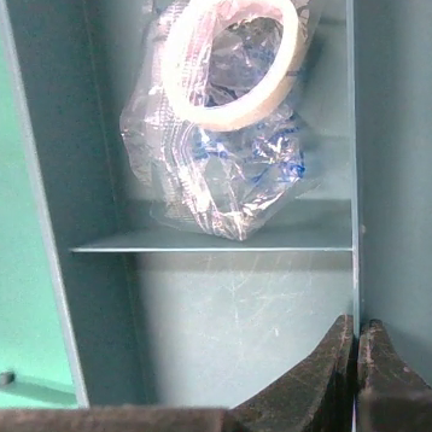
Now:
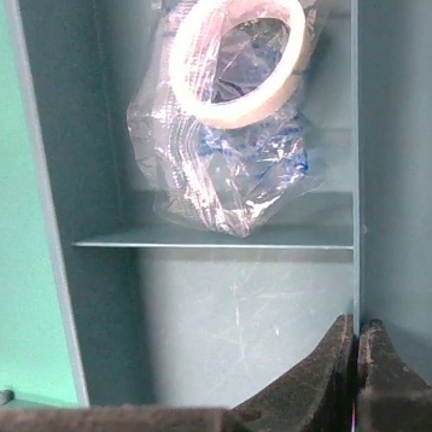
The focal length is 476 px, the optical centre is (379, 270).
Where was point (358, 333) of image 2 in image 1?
on the gripper
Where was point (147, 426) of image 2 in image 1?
on the gripper
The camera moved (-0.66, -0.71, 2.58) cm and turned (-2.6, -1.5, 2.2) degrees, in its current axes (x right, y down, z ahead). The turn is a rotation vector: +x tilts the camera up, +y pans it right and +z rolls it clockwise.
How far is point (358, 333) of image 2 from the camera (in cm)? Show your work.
Same point in image 1: it moves with the camera, so can't triangulate
Estimated depth: about 13.0 cm
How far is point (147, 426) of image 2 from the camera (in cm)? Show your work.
Same point in image 1: it moves with the camera, so can't triangulate
Estimated depth: about 3.4 cm
